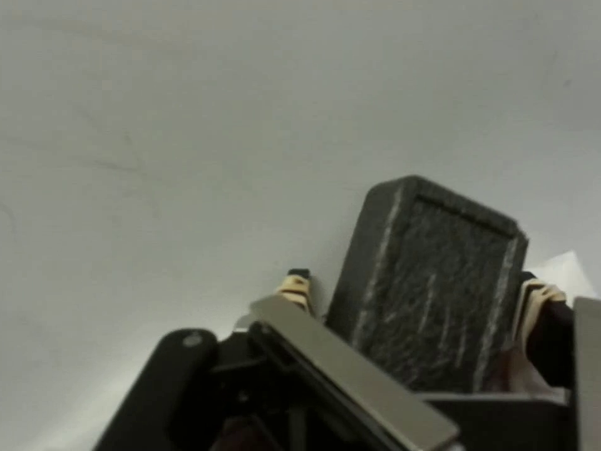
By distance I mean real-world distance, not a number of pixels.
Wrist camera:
The vector from the spot at pixel 69,255 to the spot at pixel 290,374 has a length of 3.0 in.
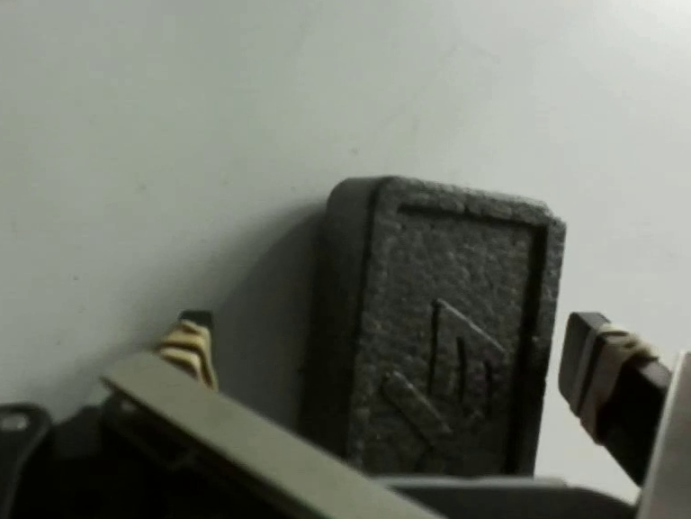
The vector from the spot at pixel 363,11 to the spot at pixel 356,331 has a length of 3.4 in.
